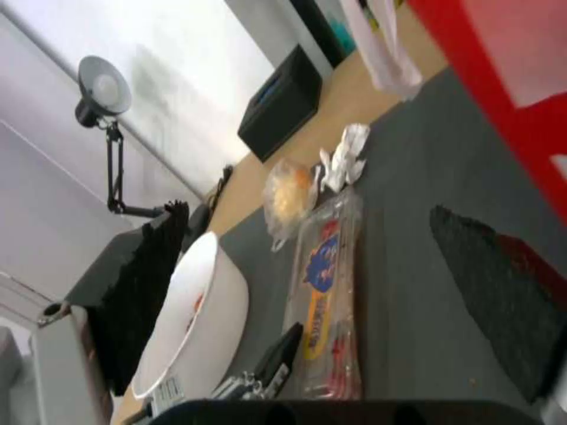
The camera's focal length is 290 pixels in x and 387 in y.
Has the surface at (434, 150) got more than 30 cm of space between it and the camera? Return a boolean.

True

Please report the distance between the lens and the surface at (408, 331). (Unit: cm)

Approximately 27.0 cm.

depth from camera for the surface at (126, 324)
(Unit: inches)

Approximately 3.2 in.

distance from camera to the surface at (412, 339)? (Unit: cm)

Approximately 26.4 cm.

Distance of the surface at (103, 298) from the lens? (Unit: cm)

Approximately 7.4 cm.

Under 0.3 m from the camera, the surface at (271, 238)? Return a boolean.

False

